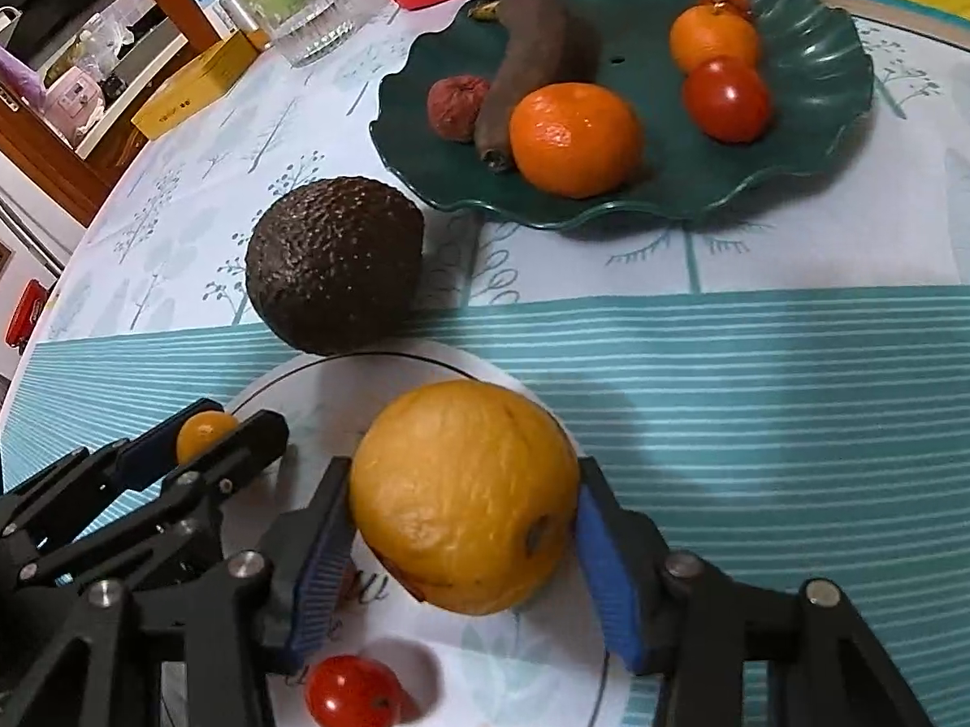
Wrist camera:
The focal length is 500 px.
Query: Once the photo is flipped top to bottom, which side of the frame holds the green plate @ (x=815, y=67), left or right?
A) left B) right
Result: B) right
Query: If the robot was trying to centre the green plate @ (x=815, y=67), did its aim overshoot to the right?
A) no B) yes
Result: A) no
